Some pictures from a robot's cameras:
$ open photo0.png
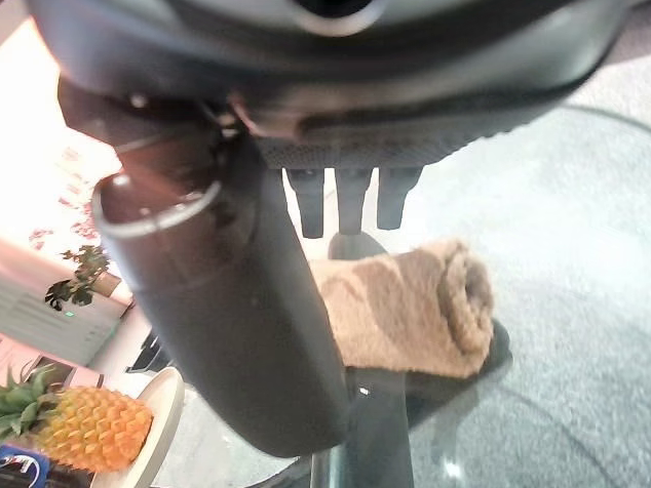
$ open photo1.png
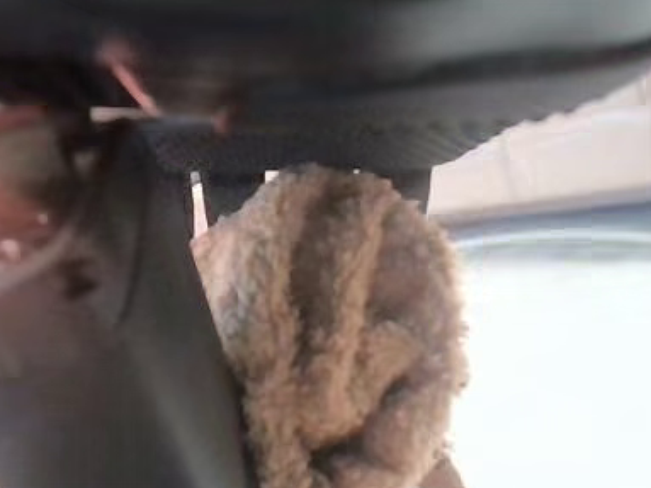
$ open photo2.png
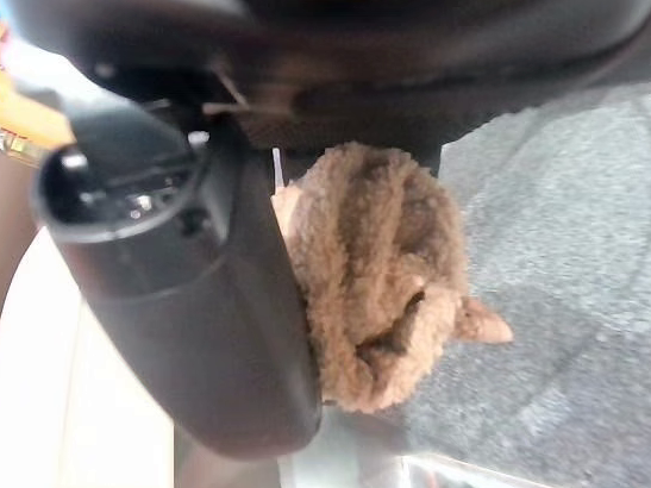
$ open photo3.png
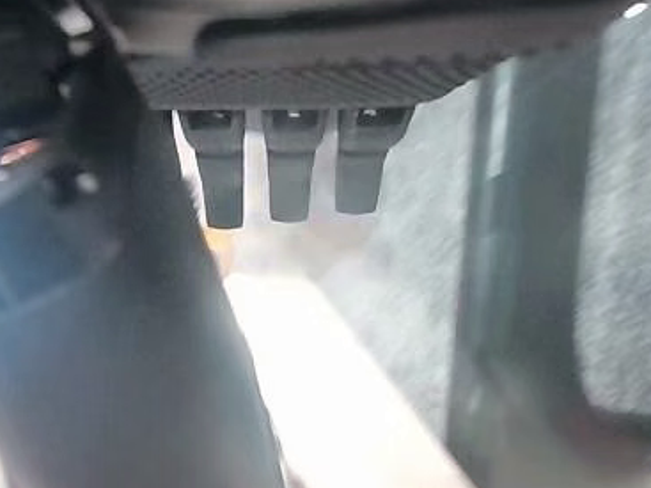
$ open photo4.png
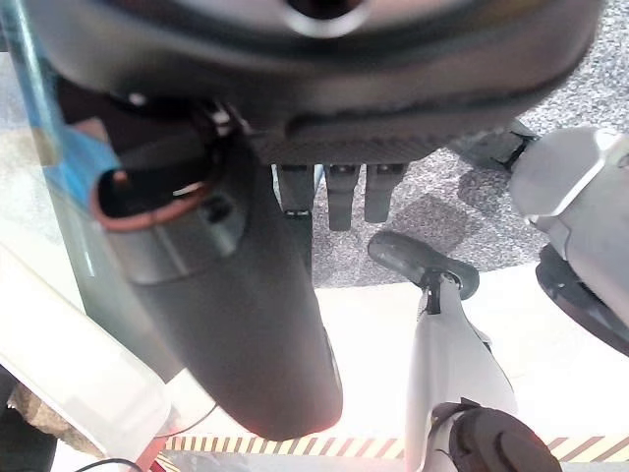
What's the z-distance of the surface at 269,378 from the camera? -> About 71 mm.
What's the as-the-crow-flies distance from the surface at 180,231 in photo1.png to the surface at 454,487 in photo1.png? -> Around 77 mm, point to point.
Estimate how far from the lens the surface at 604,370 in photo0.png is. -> 398 mm.
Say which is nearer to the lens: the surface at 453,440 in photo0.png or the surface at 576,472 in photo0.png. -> Pretty sure it's the surface at 576,472 in photo0.png.
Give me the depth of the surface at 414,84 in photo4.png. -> Around 49 mm.
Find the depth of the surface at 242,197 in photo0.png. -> It's about 48 mm away.
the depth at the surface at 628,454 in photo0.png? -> 336 mm.
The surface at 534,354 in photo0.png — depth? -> Maybe 460 mm.
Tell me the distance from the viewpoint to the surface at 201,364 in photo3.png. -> It's roughly 65 mm from the lens.
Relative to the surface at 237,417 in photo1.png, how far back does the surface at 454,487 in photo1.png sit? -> Depth difference is 26 mm.
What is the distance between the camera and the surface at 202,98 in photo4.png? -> About 50 mm from the camera.
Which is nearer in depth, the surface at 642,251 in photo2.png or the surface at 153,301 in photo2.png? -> The nearer one is the surface at 153,301 in photo2.png.
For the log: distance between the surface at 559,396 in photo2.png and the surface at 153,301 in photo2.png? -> I get 483 mm.
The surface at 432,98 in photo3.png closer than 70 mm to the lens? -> No.
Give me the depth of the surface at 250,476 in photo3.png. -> Close to 80 mm.
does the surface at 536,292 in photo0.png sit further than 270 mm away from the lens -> Yes.
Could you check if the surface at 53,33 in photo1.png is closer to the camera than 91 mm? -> Yes.
